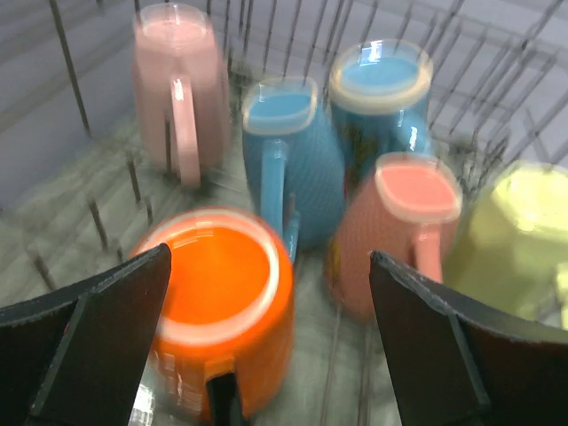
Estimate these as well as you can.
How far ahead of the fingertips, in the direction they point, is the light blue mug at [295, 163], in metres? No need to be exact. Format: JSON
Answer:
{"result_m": 0.09}
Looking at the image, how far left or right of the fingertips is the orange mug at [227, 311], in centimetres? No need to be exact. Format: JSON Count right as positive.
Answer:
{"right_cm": -2}
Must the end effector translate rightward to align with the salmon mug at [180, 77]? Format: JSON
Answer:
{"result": false}
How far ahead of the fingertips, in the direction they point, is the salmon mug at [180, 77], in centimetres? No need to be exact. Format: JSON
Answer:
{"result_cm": 16}
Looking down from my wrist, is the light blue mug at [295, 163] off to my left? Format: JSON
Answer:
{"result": false}
